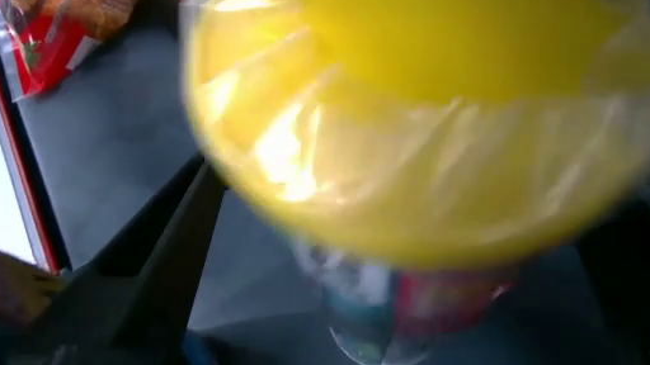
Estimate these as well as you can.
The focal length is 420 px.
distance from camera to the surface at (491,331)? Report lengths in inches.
9.2 in
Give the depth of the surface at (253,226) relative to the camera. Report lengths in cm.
28.0 cm
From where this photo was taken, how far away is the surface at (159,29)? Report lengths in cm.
38.5 cm
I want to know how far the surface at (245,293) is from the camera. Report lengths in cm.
25.8 cm
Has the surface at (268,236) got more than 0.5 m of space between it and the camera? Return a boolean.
false
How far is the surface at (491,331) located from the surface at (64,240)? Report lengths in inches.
10.8 in
